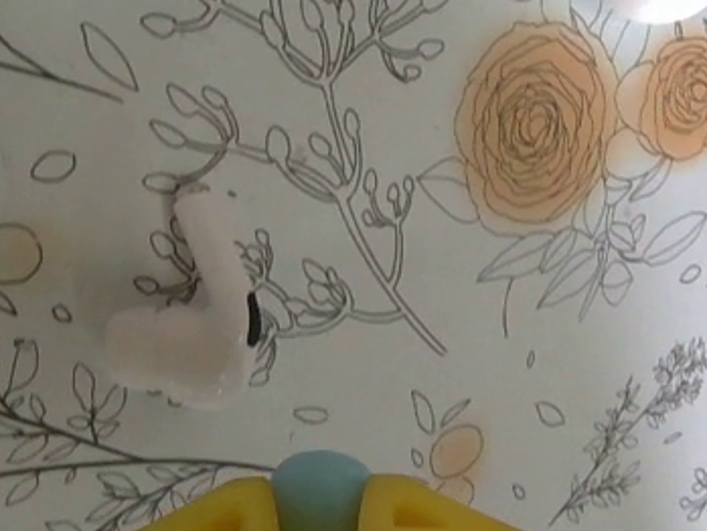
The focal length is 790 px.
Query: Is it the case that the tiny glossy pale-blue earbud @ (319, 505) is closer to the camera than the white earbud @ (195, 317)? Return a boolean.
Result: True
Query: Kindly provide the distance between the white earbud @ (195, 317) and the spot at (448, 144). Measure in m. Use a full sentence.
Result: Between the white earbud @ (195, 317) and the spot at (448, 144), the distance is 0.057 meters.
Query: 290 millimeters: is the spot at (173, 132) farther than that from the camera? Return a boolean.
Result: False
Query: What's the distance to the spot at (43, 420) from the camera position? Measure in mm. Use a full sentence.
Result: The distance between the lens and the spot at (43, 420) is 117 millimeters.
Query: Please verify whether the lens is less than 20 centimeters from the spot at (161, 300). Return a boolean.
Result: True
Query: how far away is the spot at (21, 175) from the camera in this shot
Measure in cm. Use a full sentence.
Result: Measured from the camera, the spot at (21, 175) is 10.7 centimeters away.
